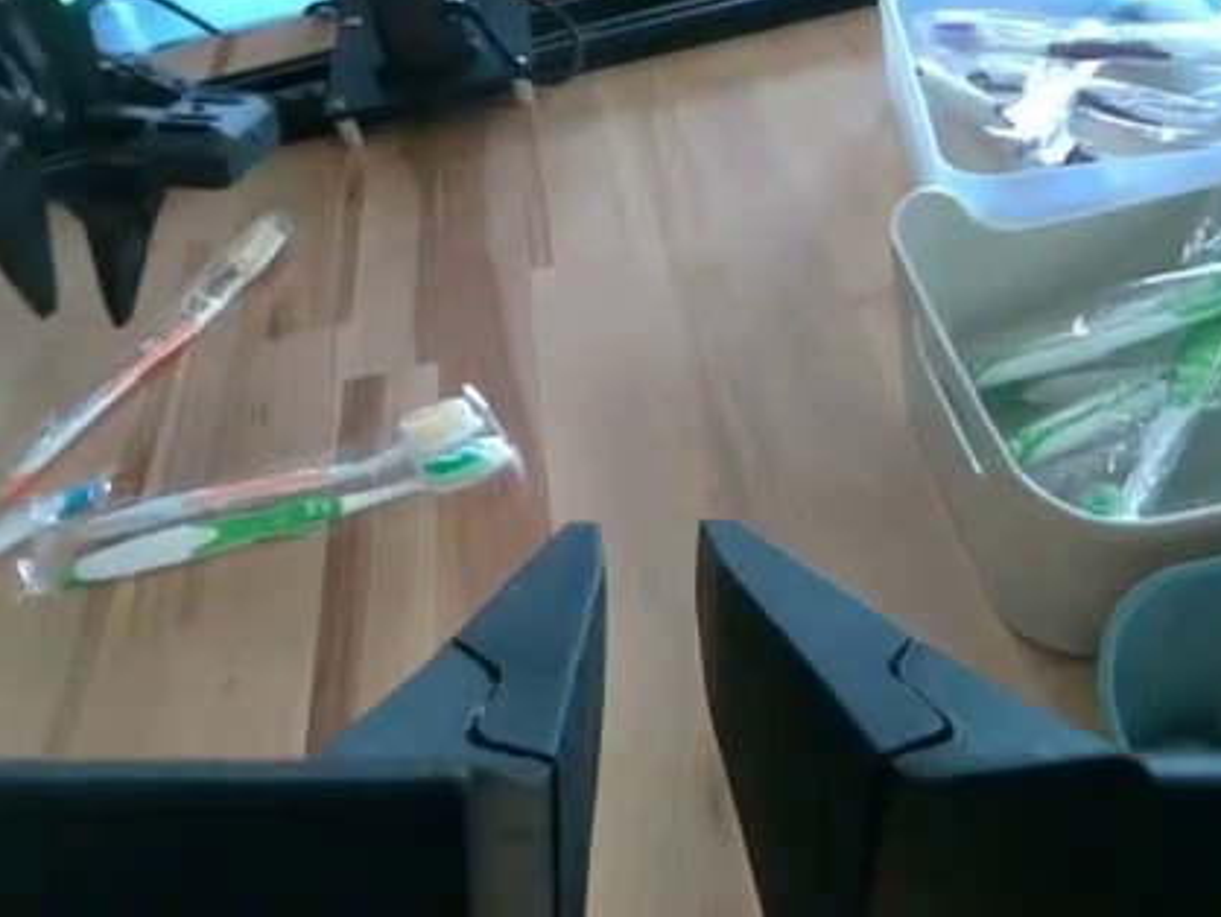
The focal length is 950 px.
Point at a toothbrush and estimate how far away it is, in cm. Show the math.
Position in the image: (480, 459)
Edges: (61, 581), (513, 451)
Size in pixels = sqrt((513 - 61)^2 + (581 - 451)^2) = 470 px
Physical size: about 18.6 cm
Distance from the camera = focal length * physical size / size in pixels = 950 * 18.6 / 470 = 37.6 cm
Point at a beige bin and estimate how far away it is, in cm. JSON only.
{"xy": [1064, 562], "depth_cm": 23.5}
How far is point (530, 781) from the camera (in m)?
0.053
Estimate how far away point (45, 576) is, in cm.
37.6
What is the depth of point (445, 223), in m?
0.490
